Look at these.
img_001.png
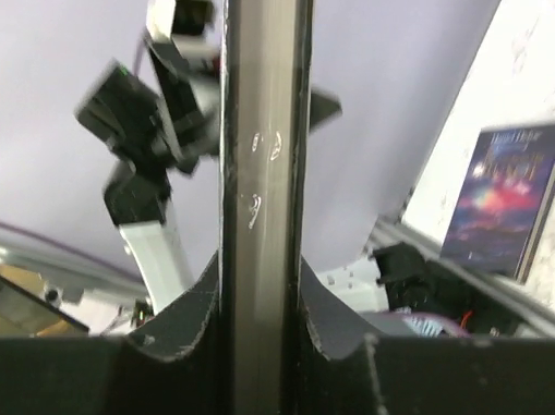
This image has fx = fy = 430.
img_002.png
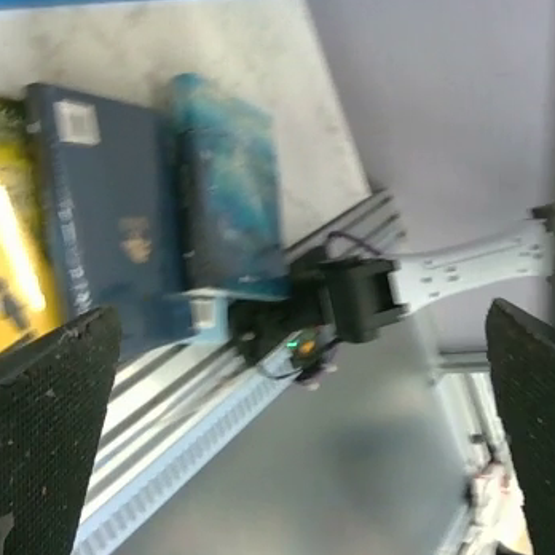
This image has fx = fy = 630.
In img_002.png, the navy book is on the left.
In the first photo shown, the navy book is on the right.
